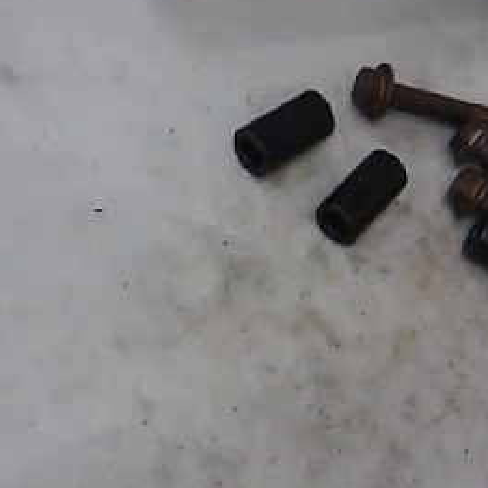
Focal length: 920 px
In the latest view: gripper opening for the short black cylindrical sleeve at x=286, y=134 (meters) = 0.018
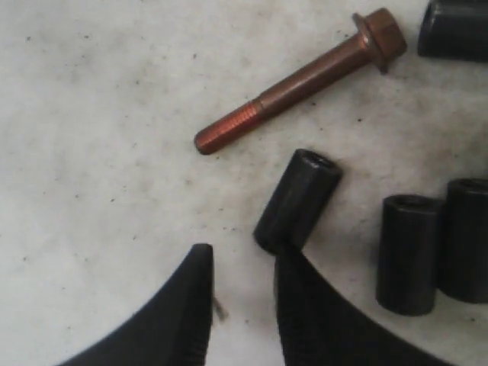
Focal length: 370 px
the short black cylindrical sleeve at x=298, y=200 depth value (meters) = 0.119
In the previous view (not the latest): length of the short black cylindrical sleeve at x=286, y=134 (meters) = 0.038
